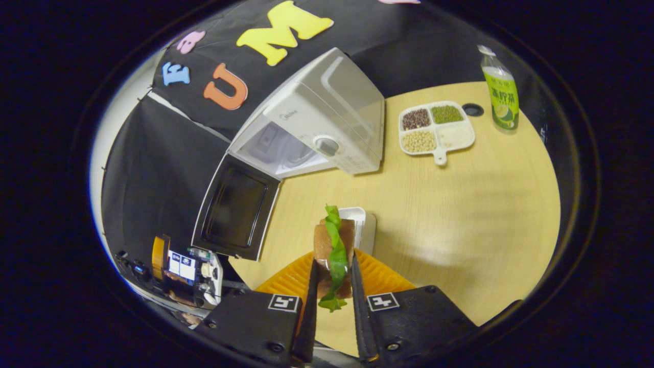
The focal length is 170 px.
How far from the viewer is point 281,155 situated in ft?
2.006

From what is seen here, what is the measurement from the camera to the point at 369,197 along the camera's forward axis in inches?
12.33

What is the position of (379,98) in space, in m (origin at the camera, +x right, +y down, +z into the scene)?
(0.139, -0.274, 0.369)

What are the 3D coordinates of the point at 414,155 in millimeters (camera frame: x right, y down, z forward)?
(165, -69, 277)

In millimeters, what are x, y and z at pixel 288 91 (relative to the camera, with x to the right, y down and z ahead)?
(-51, -141, 175)

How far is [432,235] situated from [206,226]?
58.8 cm

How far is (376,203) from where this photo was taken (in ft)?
0.976

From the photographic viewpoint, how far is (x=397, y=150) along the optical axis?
312 millimetres

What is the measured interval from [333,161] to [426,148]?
184 millimetres

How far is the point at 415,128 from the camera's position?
289 mm

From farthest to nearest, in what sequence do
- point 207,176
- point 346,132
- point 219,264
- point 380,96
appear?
point 207,176
point 219,264
point 380,96
point 346,132

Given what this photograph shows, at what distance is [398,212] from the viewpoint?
25.7 cm

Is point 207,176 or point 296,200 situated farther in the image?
point 207,176

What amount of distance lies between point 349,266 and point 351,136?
0.215 metres

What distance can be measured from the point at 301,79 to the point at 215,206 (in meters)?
0.487

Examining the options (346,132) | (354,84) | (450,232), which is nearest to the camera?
(450,232)

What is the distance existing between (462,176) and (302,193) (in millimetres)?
413

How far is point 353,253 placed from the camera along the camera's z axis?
0.421 ft

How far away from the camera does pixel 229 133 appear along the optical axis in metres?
0.785

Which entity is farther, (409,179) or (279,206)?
(279,206)

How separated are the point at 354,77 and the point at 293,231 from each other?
1.578 ft

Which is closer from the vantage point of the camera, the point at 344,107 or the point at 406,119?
the point at 344,107

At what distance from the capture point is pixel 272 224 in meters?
0.542
